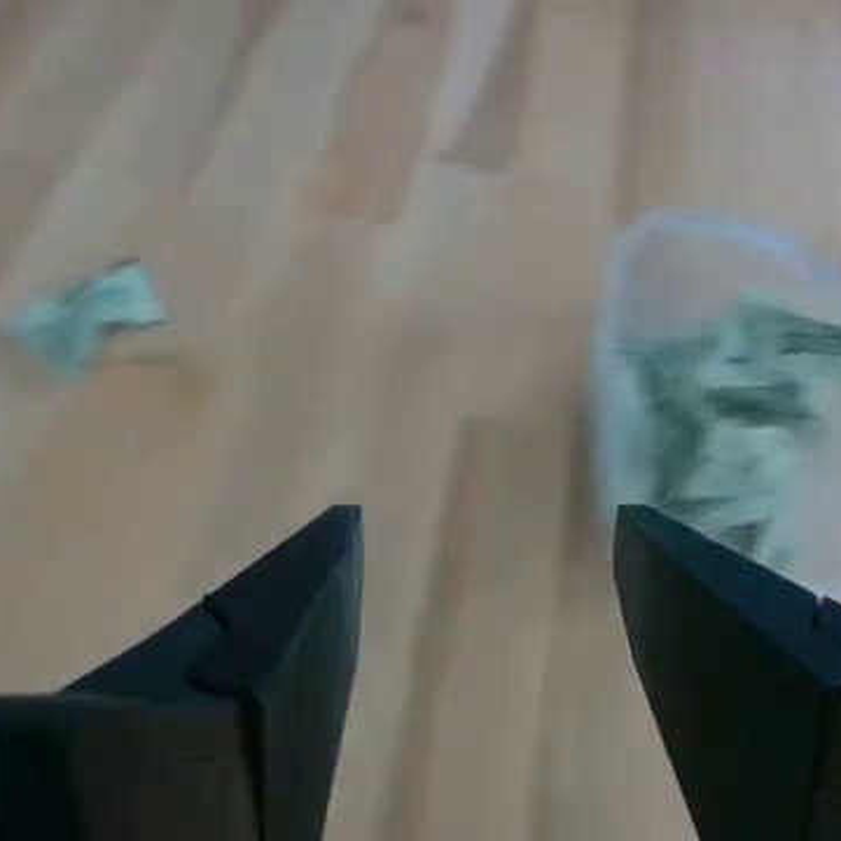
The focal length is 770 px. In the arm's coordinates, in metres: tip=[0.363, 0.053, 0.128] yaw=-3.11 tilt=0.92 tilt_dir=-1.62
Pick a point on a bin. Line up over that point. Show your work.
Bin: at (748, 421)
Where the gripper would land: (415, 720)
Gap right in the picture ≈ 0.106 m
Gap up in the picture ≈ 0.090 m
Picture right, in the arm's axes = (cos(yaw), sin(yaw)) = (cos(-3.11), sin(-3.11)) = (-1.000, -0.032)
Picture up, in the arm's axes = (-sin(yaw), cos(yaw)) = (0.032, -1.000)
Move = gap right · picture right + gap up · picture up = 0.106 · (-1.000, -0.032) + 0.090 · (0.032, -1.000) = (-0.103, -0.093) m
Target = tip + move = (0.363, 0.053) + (-0.103, -0.093) = (0.260, -0.040) m
Distance to move = √((-0.103)² + (-0.093)²) = 0.139 m
Lined up before moving (within 0.02 m)? 0.139 ≥ 0.02, so no
